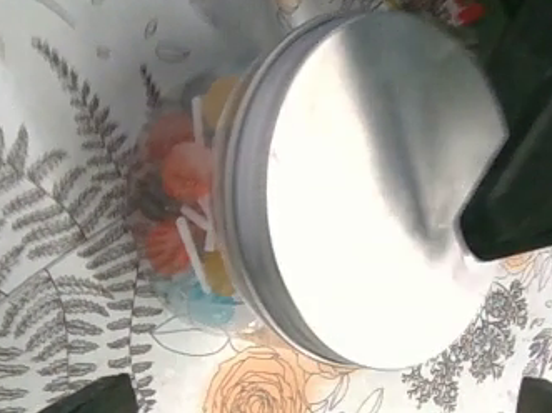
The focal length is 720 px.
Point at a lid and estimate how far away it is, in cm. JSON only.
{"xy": [364, 139], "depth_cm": 15.8}
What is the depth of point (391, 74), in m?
0.162
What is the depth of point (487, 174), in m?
0.165
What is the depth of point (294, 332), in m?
0.156
